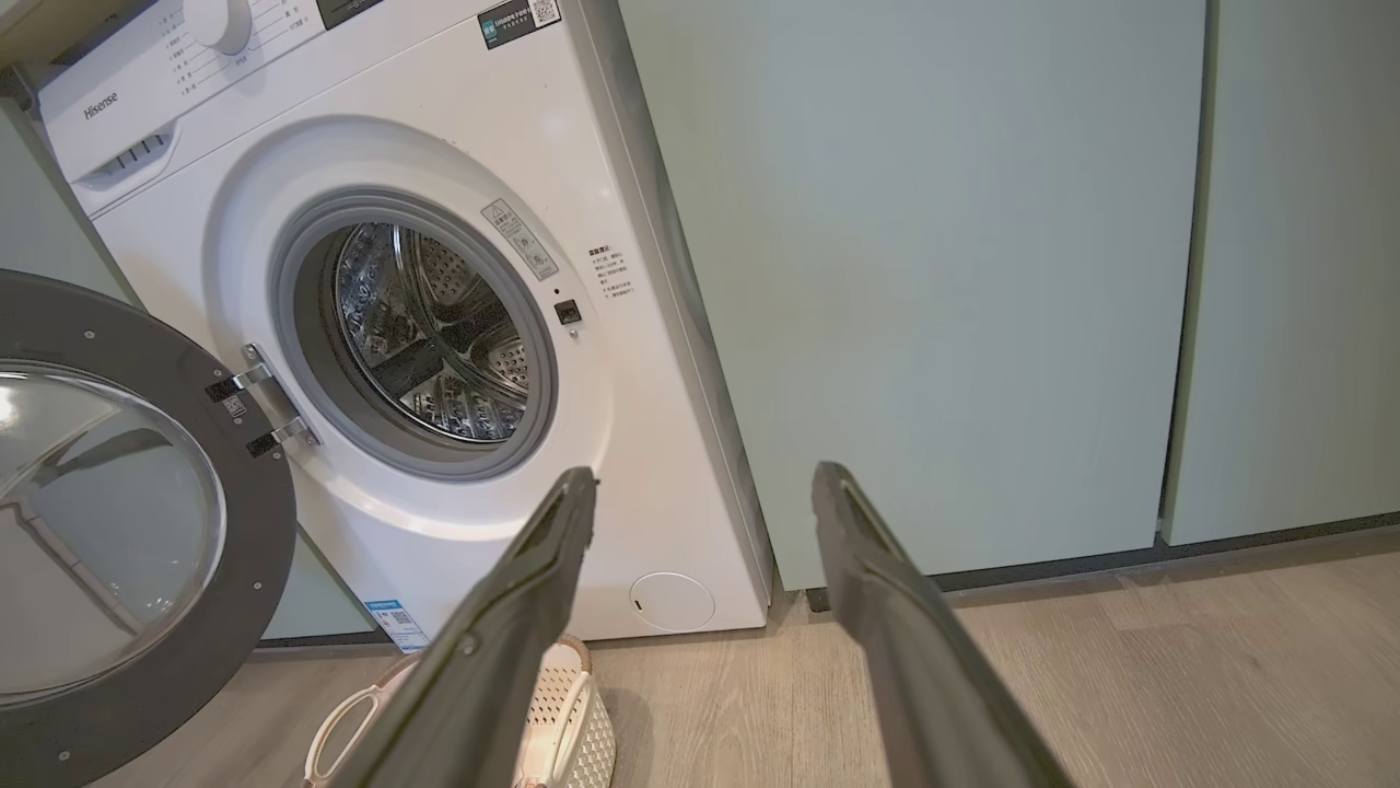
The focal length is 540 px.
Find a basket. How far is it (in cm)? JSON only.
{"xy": [566, 745], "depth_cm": 48.1}
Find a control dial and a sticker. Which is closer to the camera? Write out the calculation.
Control dial: at (231, 29), depth ≈ 43.0 cm
Sticker: at (498, 211), depth ≈ 49.4 cm
Depths: 43.0 < 49.4
Closer to the camera: control dial
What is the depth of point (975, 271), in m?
0.46
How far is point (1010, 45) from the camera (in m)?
0.39
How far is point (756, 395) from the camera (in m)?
0.54
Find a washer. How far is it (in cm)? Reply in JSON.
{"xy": [366, 173], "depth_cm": 49.2}
